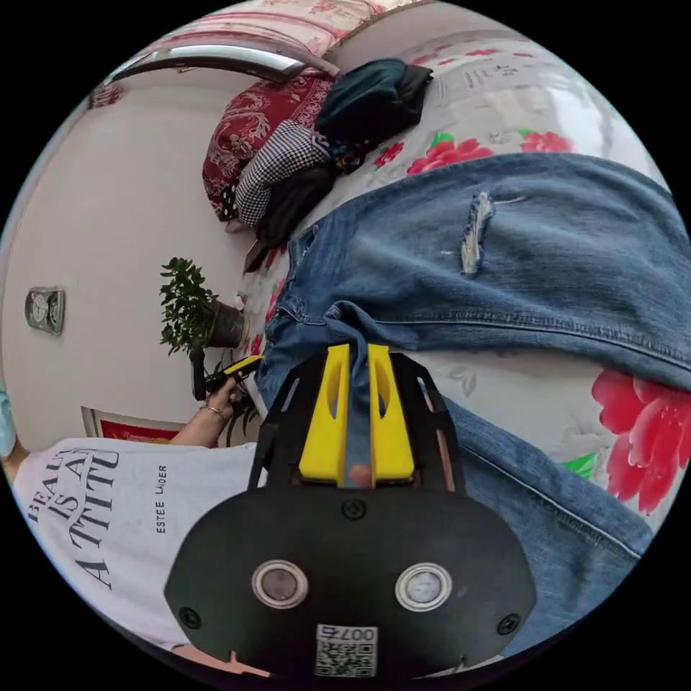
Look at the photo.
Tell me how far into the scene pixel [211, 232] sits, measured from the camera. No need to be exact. 55in
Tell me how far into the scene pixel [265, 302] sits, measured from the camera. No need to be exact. 39in
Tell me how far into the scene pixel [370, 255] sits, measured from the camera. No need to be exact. 15in
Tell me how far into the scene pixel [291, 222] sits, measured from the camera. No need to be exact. 33in
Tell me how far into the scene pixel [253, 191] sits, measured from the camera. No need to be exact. 26in
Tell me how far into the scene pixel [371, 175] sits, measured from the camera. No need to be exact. 18in
